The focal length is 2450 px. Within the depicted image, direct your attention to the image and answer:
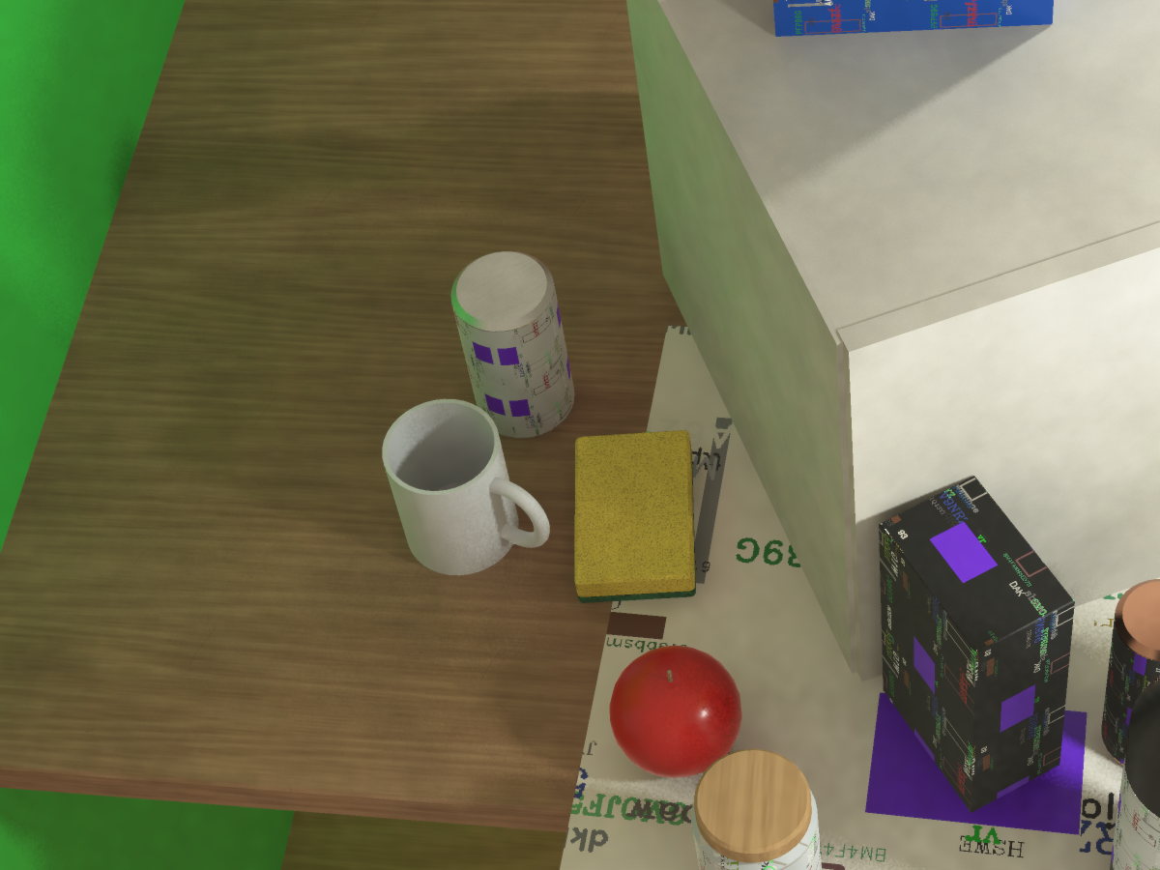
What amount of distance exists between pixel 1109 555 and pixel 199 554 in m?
0.583

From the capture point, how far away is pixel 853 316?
124.2 centimetres

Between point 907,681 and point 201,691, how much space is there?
1.456 feet

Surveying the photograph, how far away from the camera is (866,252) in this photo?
1266mm

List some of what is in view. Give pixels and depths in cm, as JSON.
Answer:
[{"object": "mug", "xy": [468, 510], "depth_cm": 151.6}, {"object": "box", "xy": [973, 642], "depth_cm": 128.8}]

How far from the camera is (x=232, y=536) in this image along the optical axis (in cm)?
160.8

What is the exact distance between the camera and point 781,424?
1.451 m

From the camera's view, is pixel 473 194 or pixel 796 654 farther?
pixel 473 194

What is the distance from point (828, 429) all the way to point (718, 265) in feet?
0.637

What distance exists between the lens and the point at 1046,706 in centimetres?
137.3

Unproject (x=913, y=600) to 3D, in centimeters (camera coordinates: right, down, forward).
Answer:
(18.3, 9.1, 134.3)

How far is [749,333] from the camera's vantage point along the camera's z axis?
1.454 metres

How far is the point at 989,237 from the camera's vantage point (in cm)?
126.3

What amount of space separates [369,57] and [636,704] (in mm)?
652

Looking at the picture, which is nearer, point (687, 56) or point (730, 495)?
point (687, 56)

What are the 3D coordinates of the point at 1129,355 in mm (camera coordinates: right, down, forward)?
(295, -43, 1312)

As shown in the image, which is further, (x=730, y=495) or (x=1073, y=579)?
(x=730, y=495)

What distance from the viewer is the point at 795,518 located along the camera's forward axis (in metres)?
1.509
